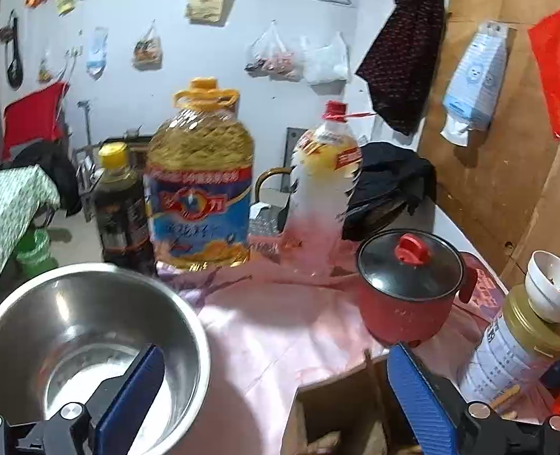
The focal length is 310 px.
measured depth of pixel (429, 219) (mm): 1073
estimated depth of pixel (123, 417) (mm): 71
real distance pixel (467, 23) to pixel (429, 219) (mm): 752
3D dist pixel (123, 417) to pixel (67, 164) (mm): 2380
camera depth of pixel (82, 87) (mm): 2010
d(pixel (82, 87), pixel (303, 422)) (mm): 2760
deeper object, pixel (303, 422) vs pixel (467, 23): pixel (467, 23)
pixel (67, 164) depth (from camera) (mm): 1858
